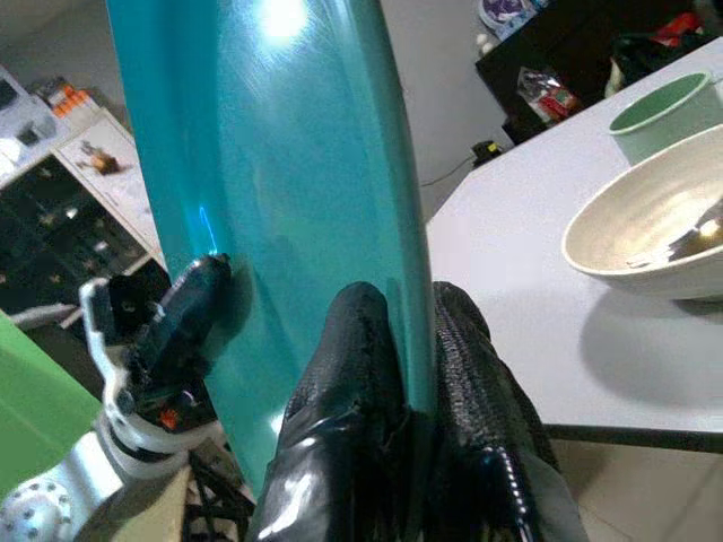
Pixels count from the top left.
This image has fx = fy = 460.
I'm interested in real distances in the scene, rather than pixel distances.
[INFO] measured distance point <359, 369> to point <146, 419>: 228 mm
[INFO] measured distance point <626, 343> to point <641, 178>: 127 mm
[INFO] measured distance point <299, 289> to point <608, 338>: 263 mm
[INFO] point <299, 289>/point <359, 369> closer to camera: Point <359, 369>
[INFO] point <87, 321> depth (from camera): 274 mm
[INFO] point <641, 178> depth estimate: 339 mm
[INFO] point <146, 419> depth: 246 mm
